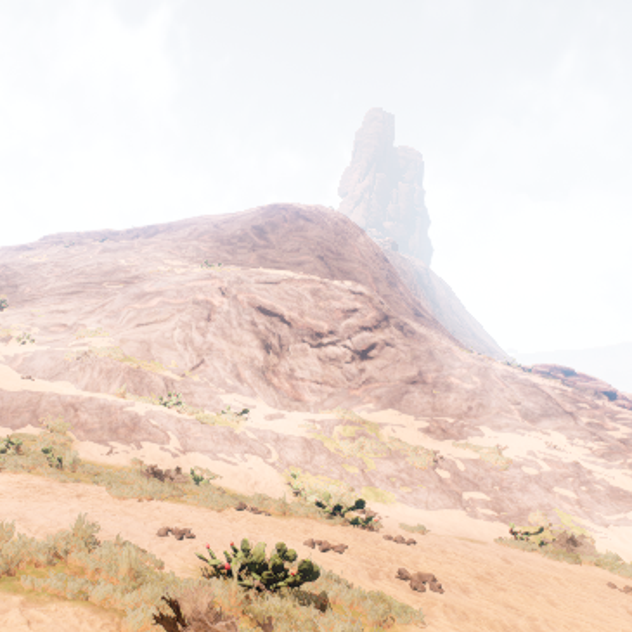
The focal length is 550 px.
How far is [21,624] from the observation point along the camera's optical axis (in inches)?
134

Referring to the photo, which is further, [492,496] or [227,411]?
[227,411]

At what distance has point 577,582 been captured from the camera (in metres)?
10.9

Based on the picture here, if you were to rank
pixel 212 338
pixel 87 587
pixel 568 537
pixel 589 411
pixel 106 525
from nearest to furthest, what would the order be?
pixel 87 587 → pixel 106 525 → pixel 568 537 → pixel 212 338 → pixel 589 411

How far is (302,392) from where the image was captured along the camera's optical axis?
2473cm

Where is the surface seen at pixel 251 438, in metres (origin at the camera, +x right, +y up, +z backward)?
(-2.04, -3.78, -16.77)

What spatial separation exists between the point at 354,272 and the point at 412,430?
22.6 m

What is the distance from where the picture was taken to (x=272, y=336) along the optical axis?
26108 mm

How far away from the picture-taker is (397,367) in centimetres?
2658

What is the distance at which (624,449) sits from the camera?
22.8 metres

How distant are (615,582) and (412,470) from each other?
21.7ft

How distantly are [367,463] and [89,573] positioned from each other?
42.5 feet

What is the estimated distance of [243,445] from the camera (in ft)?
53.7

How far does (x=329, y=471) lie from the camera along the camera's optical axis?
1638 centimetres

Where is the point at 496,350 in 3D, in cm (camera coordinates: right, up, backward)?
(2361, -484, -7952)

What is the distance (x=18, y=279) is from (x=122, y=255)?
290 inches

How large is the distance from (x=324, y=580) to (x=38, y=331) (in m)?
20.3

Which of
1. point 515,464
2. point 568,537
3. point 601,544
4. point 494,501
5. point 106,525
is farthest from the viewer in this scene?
point 515,464

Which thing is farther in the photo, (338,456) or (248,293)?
(248,293)

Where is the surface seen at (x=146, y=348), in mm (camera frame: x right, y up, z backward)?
(-7039, -1391, -21954)

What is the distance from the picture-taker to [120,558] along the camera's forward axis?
5132 mm

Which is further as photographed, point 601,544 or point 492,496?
point 492,496

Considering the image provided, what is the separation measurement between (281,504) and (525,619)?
5.74 metres
